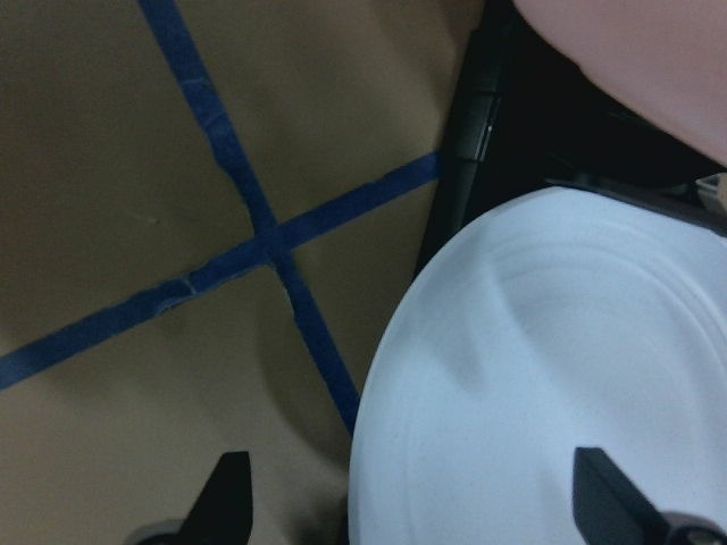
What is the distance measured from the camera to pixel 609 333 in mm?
211

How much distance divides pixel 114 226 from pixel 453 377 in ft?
0.41

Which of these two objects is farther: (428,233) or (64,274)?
(428,233)

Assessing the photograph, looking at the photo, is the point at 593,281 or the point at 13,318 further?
the point at 593,281

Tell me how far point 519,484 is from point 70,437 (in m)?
0.16

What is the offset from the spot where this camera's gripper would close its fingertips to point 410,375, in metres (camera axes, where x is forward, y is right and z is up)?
(0.019, 0.003, 0.023)

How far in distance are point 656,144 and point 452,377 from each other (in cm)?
11.9

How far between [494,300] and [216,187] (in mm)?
104

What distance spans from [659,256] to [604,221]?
0.097ft

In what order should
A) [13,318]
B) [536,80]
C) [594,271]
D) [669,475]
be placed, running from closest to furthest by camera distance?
[13,318] < [536,80] < [594,271] < [669,475]

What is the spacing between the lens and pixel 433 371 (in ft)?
0.61

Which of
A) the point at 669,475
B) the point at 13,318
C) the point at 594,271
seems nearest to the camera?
the point at 13,318

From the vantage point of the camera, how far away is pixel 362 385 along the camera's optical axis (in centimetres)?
20.4

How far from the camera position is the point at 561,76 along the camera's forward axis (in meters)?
0.18

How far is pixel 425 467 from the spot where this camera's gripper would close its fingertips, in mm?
34

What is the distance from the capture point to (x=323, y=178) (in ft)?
0.60

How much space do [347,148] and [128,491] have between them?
0.14 meters

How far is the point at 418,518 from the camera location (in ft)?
0.63

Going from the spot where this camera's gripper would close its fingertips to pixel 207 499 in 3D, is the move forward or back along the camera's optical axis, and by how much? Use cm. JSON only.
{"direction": "back", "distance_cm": 4.0}

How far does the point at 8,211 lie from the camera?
155mm

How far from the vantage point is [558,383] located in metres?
0.21

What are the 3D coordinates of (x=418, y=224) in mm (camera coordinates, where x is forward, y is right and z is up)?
(199, 20, 19)

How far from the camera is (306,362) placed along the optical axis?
0.639 feet

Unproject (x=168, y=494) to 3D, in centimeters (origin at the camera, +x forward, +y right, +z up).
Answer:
(18.8, -7.0, -7.8)

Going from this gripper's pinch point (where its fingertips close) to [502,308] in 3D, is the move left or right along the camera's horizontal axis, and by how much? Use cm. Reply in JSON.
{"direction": "right", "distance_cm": 3.7}

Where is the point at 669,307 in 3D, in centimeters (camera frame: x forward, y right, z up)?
(21.2, 12.2, -1.3)

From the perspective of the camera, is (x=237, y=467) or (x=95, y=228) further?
(x=95, y=228)
